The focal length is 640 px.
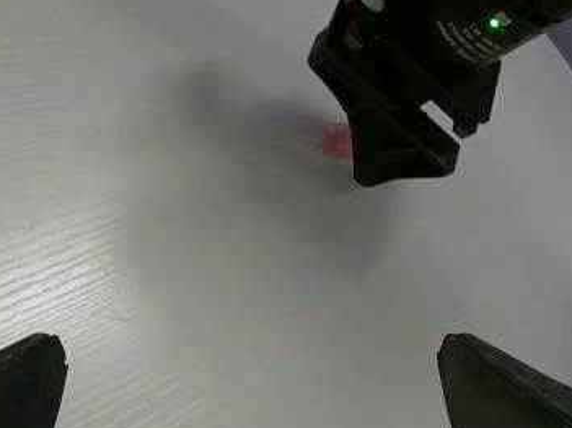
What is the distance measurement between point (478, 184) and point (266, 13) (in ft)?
0.650

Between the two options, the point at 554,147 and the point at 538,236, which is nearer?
the point at 538,236

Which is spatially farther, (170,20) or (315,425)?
(170,20)

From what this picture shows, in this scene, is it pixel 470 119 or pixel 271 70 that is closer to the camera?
pixel 470 119

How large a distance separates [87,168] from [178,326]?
0.297 ft

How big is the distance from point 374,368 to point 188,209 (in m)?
0.132

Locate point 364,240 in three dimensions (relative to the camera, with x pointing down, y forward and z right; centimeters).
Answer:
(1.6, 39.0, 4.7)

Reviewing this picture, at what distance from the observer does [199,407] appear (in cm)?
28.1

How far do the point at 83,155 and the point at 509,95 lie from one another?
402 mm

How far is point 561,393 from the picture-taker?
100 mm

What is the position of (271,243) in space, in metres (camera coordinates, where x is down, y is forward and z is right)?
(0.017, 0.351, -0.008)

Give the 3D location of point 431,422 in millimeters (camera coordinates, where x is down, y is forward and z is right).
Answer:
(116, 345, 81)

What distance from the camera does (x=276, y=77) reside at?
0.425m

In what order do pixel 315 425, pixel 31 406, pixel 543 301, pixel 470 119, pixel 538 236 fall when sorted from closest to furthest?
pixel 31 406 → pixel 315 425 → pixel 470 119 → pixel 543 301 → pixel 538 236

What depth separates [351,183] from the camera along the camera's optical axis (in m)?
0.411

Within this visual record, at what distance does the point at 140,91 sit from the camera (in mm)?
359

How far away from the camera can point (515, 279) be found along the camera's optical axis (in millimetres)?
451

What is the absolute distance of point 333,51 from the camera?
328 mm

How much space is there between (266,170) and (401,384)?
14.5 centimetres

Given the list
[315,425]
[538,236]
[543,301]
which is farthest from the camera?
[538,236]

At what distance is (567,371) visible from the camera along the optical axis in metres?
0.430

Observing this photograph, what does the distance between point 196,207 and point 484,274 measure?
21.2 centimetres

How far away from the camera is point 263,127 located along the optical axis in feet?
1.296
